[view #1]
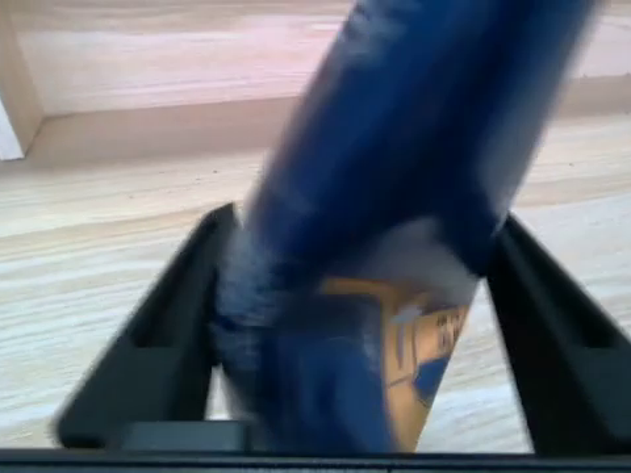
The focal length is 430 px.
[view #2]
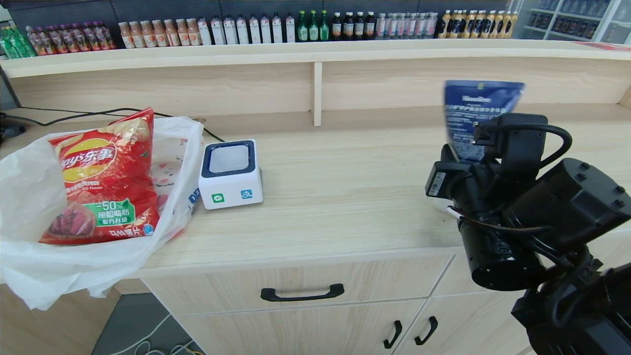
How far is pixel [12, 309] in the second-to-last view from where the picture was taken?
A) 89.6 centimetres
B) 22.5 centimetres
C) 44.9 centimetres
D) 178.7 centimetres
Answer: B) 22.5 centimetres
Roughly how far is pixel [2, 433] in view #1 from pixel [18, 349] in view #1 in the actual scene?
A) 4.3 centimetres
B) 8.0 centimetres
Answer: A) 4.3 centimetres
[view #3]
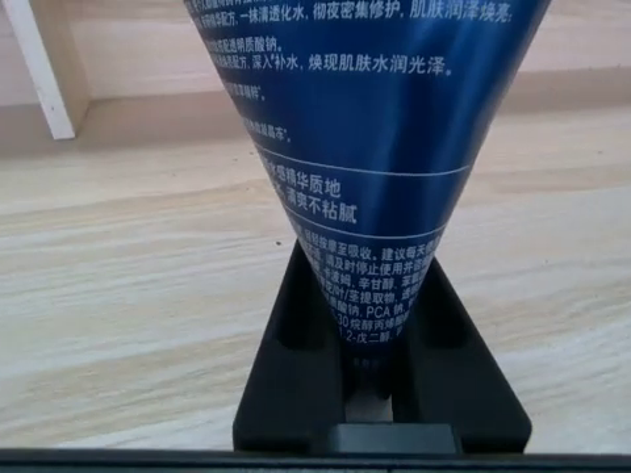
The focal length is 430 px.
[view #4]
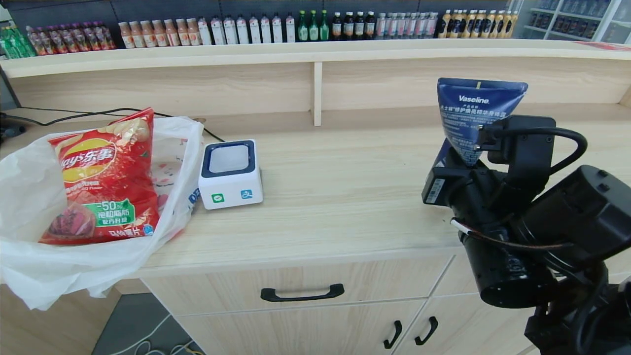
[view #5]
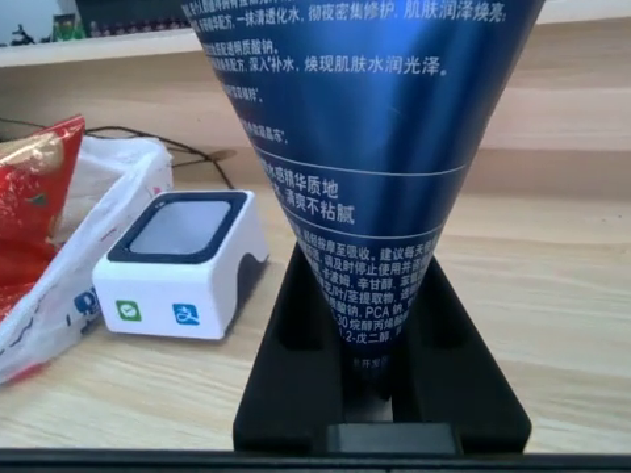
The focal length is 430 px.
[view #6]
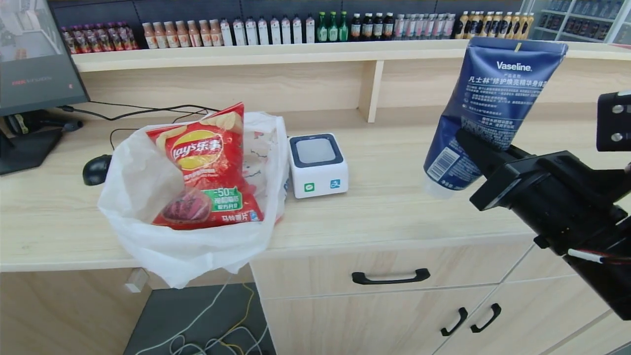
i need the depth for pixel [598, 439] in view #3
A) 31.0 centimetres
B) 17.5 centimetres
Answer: B) 17.5 centimetres
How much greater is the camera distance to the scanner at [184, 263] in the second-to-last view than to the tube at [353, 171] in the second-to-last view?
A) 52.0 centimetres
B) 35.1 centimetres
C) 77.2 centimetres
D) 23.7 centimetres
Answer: D) 23.7 centimetres
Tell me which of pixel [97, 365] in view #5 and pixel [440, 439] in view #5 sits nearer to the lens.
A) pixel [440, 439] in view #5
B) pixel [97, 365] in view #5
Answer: A) pixel [440, 439] in view #5
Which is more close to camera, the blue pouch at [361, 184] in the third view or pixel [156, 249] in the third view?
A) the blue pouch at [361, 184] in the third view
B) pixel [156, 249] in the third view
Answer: A) the blue pouch at [361, 184] in the third view
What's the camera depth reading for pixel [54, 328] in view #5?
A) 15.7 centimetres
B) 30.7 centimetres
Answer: B) 30.7 centimetres
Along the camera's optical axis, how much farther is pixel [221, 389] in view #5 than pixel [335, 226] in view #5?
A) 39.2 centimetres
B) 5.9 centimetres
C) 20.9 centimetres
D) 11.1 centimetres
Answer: C) 20.9 centimetres
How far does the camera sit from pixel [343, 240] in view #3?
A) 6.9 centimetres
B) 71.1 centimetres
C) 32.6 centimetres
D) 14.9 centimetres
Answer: A) 6.9 centimetres
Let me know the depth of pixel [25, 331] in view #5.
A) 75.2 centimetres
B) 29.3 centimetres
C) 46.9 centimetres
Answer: B) 29.3 centimetres
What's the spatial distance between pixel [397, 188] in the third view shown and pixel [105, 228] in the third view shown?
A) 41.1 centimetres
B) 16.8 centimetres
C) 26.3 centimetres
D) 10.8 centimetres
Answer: C) 26.3 centimetres
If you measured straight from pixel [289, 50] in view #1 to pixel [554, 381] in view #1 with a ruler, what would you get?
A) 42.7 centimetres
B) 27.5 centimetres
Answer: A) 42.7 centimetres
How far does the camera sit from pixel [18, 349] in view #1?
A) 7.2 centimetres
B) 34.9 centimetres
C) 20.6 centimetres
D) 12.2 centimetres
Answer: C) 20.6 centimetres
